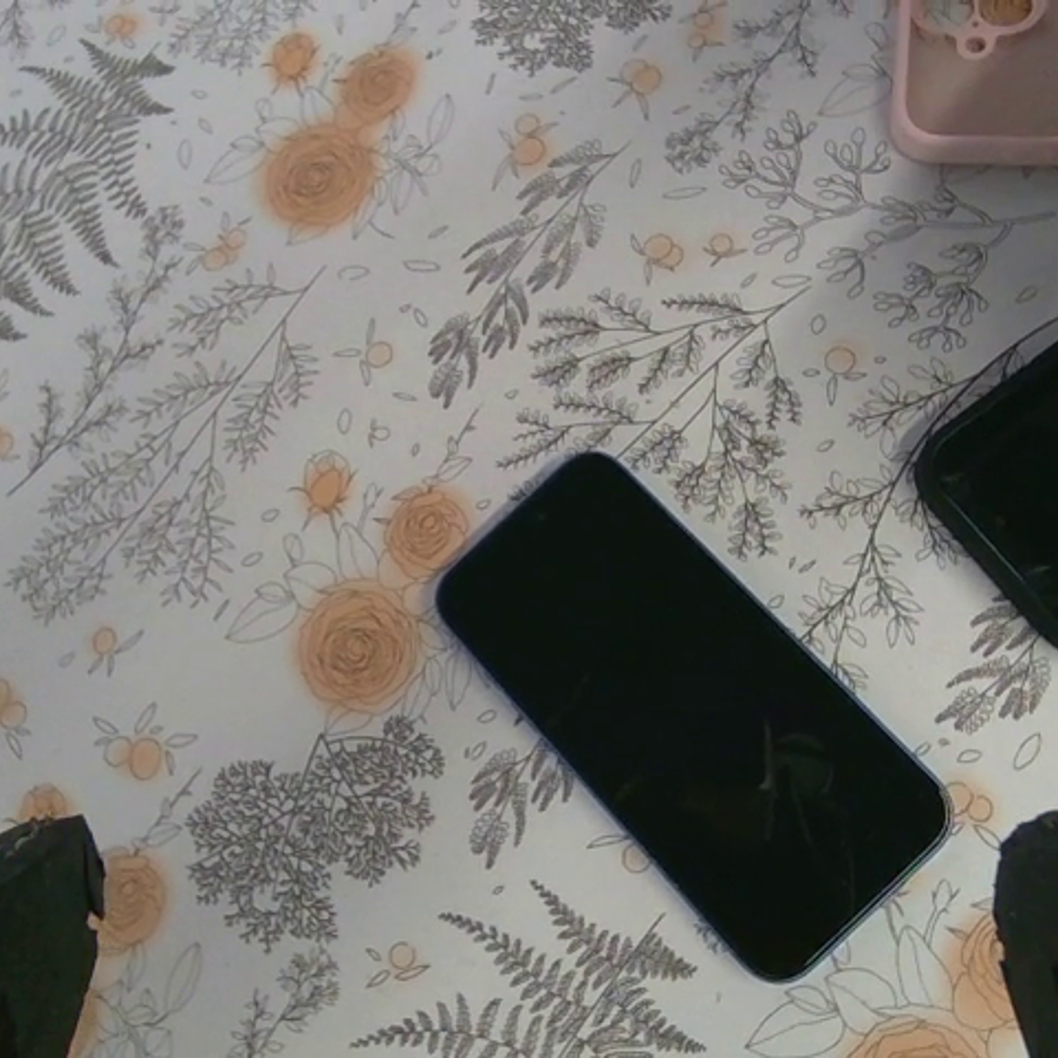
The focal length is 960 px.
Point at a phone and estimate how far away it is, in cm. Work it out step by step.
Position in the image: (739, 761)
Edge pixels: (509, 511), (871, 906)
Span in pixels = sqrt((871 - 509)^2 + (906 - 511)^2) = 536 px
Actual span ≈ 14.6 cm
Depth = focal length * actual span / span in pixels = 960 * 14.6 / 536 = 26.1 cm
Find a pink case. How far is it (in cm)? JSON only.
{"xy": [1032, 104], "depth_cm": 29.8}
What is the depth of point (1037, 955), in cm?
8.7
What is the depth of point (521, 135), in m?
0.33
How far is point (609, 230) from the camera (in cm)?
31.8
